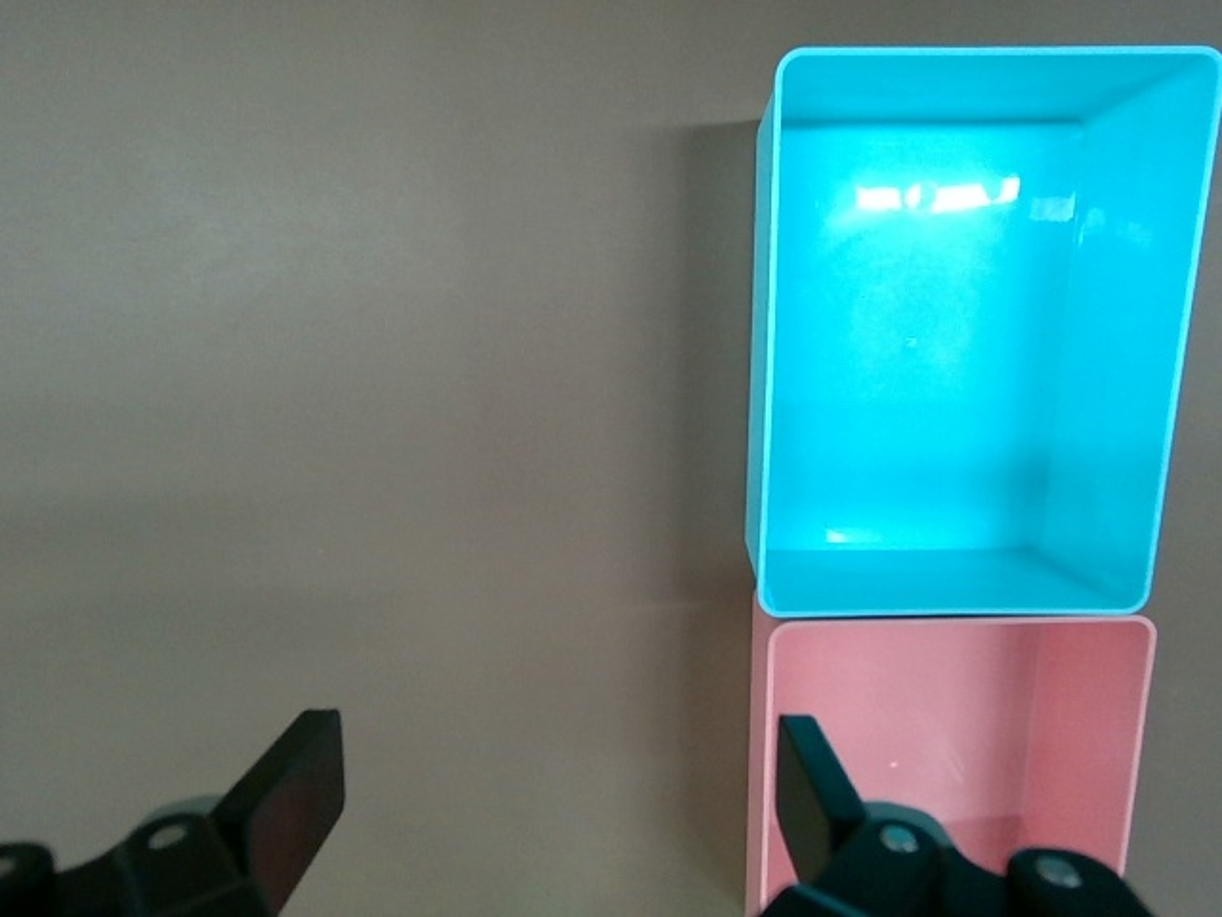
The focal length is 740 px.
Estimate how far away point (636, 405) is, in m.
0.522
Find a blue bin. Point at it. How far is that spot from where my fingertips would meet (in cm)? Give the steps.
Where the fingertips would meet: pixel (567, 730), depth: about 16.4 cm
Blue bin: pixel (982, 214), depth: about 49.9 cm
Ahead = object depth - fingertip depth = 49.9 - 16.4 = 33.5 cm
Right of the fingertips: about 26.0 cm
Down from the fingertips: about -22.7 cm
Distance = sqrt(ahead^2 + right^2 + down^2) = sqrt(33.5^2 + 26.0^2 + (-22.7)^2) = 48.1 cm
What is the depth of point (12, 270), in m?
0.502
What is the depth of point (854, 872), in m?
0.098
